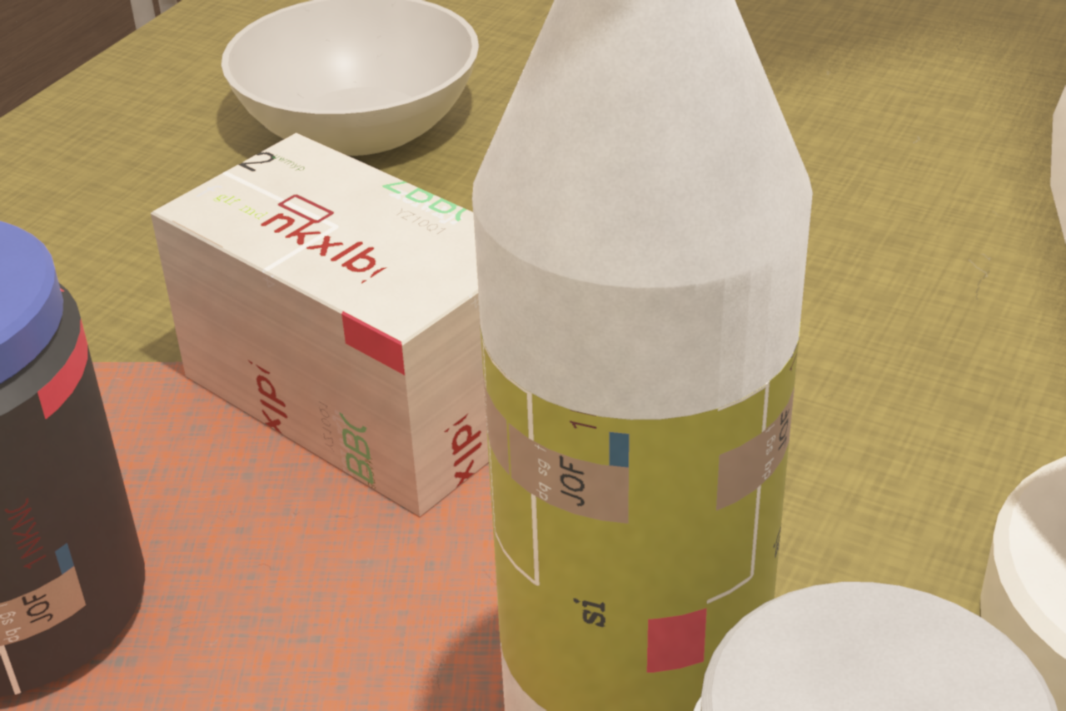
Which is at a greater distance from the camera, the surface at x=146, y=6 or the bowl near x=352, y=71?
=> the surface at x=146, y=6
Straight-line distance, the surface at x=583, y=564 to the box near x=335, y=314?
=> around 16.5cm
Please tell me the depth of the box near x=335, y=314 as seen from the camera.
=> around 50.6cm
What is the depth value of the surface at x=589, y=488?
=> around 35.9cm
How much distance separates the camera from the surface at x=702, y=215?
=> around 31.8cm
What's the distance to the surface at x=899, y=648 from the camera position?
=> around 32.5cm
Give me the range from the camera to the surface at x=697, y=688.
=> around 40.3cm
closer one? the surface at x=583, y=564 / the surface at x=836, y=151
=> the surface at x=583, y=564
